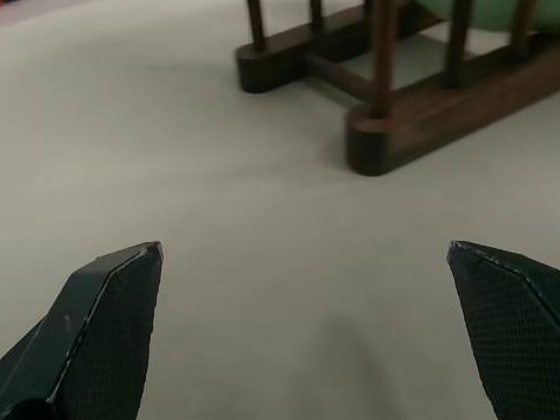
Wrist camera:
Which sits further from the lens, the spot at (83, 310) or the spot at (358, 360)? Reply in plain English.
The spot at (358, 360) is more distant.
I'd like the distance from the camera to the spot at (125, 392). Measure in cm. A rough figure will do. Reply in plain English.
I'd say 8 centimetres.
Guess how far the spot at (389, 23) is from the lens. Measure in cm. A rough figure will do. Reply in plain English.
Close to 16 centimetres.
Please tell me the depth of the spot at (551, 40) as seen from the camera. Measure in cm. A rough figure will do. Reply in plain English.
It's 22 centimetres away.
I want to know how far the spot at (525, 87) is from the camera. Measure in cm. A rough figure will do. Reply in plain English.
That's 20 centimetres.
